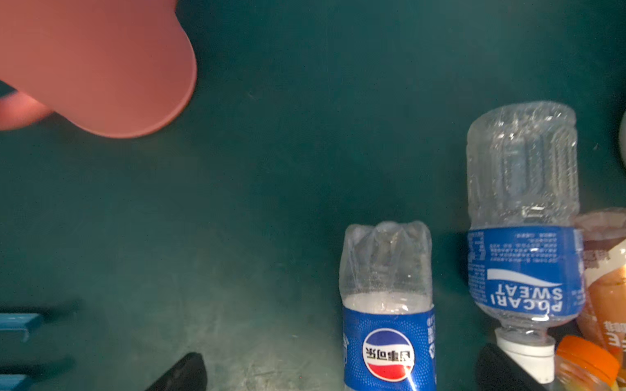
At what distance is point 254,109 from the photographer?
0.673ft

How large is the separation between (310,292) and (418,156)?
12.4 cm

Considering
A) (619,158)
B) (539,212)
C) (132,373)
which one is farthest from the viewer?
(619,158)

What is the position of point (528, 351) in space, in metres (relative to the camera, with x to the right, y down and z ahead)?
(0.127, 0.086, 0.150)

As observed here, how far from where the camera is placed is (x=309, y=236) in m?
0.196

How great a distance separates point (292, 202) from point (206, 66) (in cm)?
11.1

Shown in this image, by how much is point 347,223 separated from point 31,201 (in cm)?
20.4

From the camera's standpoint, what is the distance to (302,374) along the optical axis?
0.184m

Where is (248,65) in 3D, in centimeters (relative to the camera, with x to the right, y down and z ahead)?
(-4.7, -8.9, 20.9)

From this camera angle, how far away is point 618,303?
0.152m

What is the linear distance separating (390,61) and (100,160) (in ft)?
0.717

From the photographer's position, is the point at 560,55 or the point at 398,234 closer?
the point at 398,234

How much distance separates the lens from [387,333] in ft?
0.466

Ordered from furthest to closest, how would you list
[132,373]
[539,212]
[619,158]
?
[619,158] > [132,373] > [539,212]

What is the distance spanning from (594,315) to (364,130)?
0.192 meters

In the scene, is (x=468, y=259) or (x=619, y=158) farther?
(x=619, y=158)

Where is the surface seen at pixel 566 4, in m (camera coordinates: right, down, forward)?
(0.230, -0.162, 0.232)

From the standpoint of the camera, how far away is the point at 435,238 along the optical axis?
20.0 cm

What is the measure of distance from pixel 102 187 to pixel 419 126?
22.7 centimetres

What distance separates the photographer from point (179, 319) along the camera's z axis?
0.185 m

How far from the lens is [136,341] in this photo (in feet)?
0.598

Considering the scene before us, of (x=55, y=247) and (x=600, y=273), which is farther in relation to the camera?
(x=55, y=247)

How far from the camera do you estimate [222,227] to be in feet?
0.636
